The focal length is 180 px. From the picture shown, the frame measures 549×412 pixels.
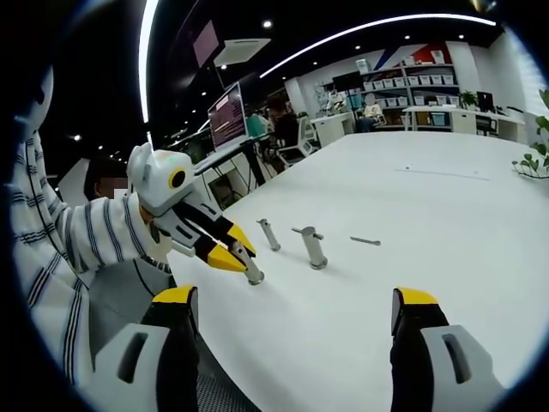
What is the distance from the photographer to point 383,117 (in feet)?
11.574

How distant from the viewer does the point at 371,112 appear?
3352 millimetres

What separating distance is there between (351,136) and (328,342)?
1.080 m

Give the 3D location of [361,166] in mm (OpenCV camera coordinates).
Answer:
(245, -143, 541)

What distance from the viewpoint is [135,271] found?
263 millimetres

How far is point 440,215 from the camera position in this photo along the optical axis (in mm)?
237

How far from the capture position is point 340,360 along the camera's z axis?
5.11 inches

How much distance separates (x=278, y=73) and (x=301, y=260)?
21.263 ft

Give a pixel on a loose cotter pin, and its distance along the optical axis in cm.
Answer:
(359, 239), 27.4 cm

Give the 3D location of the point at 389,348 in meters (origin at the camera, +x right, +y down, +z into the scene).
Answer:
(0.102, 0.138, 0.119)

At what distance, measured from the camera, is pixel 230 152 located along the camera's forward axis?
59.6cm

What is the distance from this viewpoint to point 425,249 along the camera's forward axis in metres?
0.201

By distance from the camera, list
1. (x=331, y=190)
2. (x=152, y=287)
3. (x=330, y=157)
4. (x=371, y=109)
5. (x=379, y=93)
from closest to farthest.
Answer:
1. (x=152, y=287)
2. (x=331, y=190)
3. (x=330, y=157)
4. (x=371, y=109)
5. (x=379, y=93)

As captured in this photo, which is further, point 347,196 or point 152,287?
point 347,196

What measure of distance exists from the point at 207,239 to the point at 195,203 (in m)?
0.056

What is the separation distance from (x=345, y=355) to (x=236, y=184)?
2.355m

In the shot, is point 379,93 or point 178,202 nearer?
point 178,202

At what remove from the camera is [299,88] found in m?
5.126
